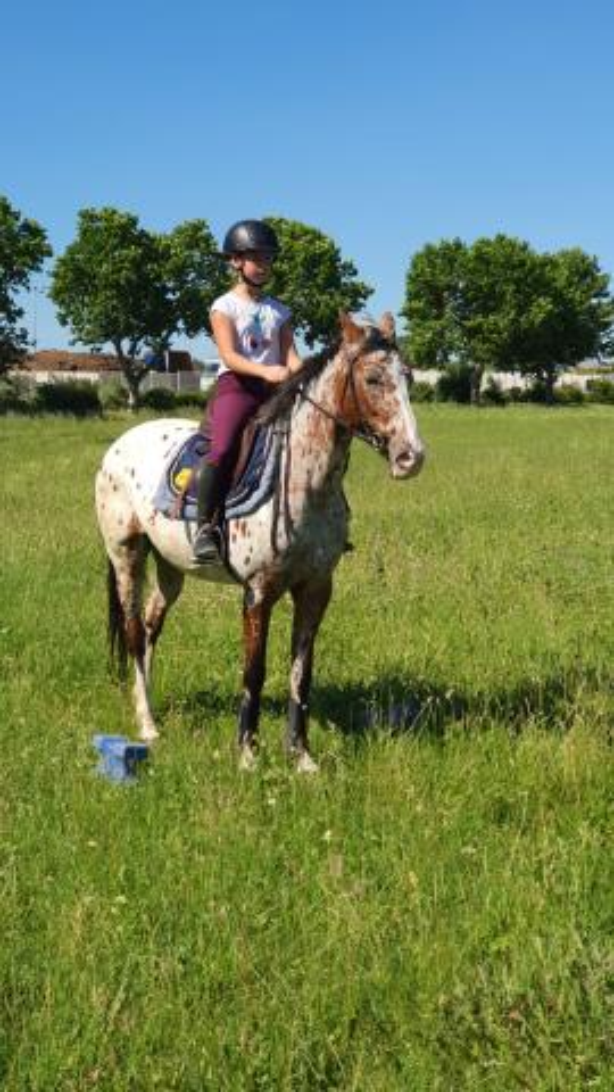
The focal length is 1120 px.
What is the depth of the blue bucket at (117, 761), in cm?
641.4
